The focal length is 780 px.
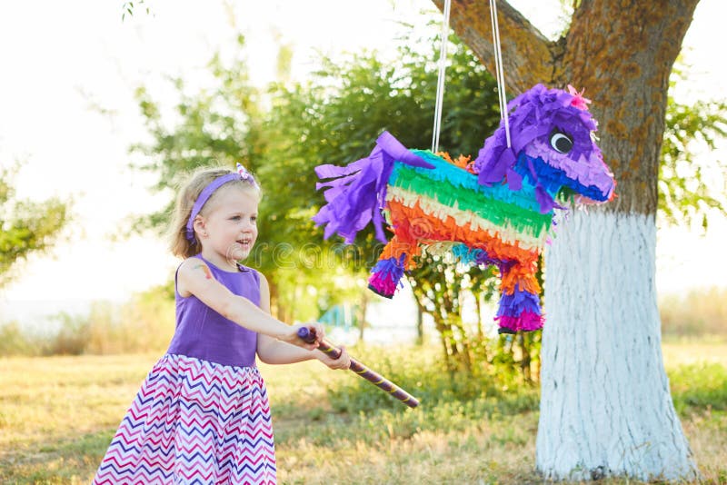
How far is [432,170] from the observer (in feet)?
6.57

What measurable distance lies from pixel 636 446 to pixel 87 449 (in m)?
3.16

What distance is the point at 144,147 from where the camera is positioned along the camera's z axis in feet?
38.7

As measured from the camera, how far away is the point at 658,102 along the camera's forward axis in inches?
130

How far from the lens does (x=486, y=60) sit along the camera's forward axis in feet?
11.2

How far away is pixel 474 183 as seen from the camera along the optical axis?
2016 mm

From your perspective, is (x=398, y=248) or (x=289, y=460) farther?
(x=289, y=460)

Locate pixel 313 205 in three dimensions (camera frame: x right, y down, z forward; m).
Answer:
(-0.39, -0.29, 6.12)

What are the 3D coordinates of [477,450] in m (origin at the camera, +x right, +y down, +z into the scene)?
(0.60, 1.10, 4.12)

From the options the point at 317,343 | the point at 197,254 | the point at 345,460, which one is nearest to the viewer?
the point at 317,343

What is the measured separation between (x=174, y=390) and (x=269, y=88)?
500 cm

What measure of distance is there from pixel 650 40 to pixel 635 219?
75 cm

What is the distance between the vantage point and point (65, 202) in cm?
1059

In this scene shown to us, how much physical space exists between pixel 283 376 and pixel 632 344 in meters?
5.47

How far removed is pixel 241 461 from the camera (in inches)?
80.9

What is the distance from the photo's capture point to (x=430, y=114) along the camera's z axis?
5566 millimetres

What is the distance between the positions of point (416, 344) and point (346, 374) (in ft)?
3.64

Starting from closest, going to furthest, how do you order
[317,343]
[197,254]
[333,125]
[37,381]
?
[317,343] < [197,254] < [333,125] < [37,381]

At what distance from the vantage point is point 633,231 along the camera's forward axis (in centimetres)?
332

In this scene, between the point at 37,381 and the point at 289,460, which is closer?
the point at 289,460

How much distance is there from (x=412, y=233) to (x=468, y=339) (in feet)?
14.1

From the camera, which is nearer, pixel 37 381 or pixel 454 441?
pixel 454 441

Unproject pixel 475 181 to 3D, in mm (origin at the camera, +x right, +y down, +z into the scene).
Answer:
(290, -159, 2023)
